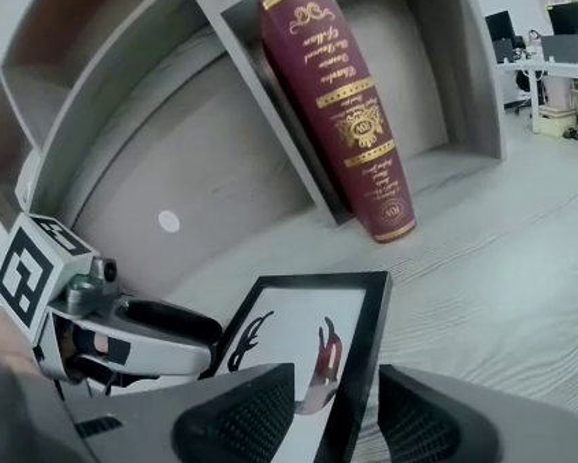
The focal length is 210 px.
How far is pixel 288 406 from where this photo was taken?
0.295 feet

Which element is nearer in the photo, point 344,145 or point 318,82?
point 318,82

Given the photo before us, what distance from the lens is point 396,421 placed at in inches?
2.46

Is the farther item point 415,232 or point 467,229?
point 415,232

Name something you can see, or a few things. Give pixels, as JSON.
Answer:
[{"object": "shelf divider", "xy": [247, 66]}]

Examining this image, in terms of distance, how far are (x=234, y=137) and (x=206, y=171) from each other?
81mm

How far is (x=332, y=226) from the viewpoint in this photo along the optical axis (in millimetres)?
270

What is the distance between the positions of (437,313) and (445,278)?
31 millimetres

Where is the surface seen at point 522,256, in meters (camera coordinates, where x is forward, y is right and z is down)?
(0.093, 0.171, 0.012)

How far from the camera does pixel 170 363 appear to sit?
125mm

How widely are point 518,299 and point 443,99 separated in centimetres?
35.2

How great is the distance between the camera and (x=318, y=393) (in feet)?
0.355

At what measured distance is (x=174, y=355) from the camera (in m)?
0.129

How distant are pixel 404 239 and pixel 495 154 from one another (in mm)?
211

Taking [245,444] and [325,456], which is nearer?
[245,444]

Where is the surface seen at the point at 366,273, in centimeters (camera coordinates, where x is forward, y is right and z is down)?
(15.5, 6.2, 3.3)

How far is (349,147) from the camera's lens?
15.1 cm

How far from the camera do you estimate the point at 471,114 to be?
0.709ft
